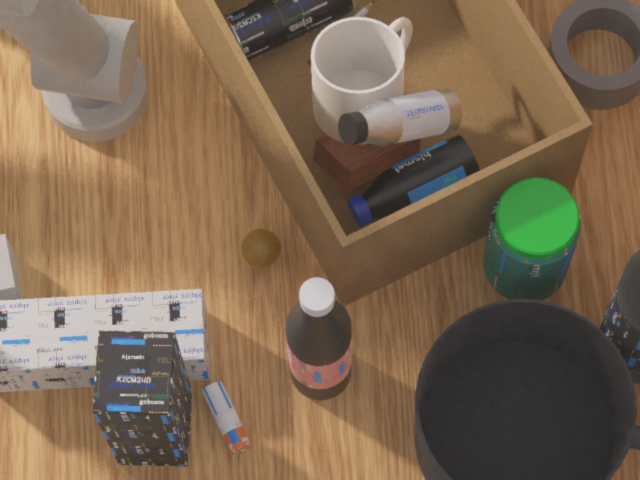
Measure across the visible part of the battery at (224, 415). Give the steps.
Physical size ≈ 7.3 cm
Opposite edges: (210, 384), (242, 452)
Size in the image = √((242 − 210)² + (452 − 384)²) = 75 px
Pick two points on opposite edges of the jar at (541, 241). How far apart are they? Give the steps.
Physical size ≈ 8.0 cm
Opposite edges: (489, 231), (574, 248)
Size in the image = √((574 − 489)² + (248 − 231)²) = 87 px
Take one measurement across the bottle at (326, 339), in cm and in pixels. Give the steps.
Physical size ≈ 5.8 cm
Opposite edges: (286, 339), (351, 339)
Size in the image = 351 − 286 = 65 px
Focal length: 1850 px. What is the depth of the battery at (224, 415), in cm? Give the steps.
Depth = focal length × physical size ÷ size in the image = 1850 × 7.3 ÷ 75 = 180.1 cm
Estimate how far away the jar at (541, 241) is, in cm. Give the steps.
Depth = focal length × physical size ÷ size in the image = 1850 × 8.0 ÷ 87 = 170.1 cm
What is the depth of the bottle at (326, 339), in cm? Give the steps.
Depth = focal length × physical size ÷ size in the image = 1850 × 5.8 ÷ 65 = 165.1 cm
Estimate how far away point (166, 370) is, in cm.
160.3
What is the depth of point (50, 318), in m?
1.75
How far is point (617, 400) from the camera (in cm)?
173.6
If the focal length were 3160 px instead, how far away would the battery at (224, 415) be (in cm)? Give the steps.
Depth = focal length × physical size ÷ size in the image = 3160 × 7.3 ÷ 75 = 307.6 cm
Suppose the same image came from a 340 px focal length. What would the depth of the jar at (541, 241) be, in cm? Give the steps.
Depth = focal length × physical size ÷ size in the image = 340 × 8.0 ÷ 87 = 31.3 cm
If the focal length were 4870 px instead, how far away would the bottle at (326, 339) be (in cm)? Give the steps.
Depth = focal length × physical size ÷ size in the image = 4870 × 5.8 ÷ 65 = 434.6 cm
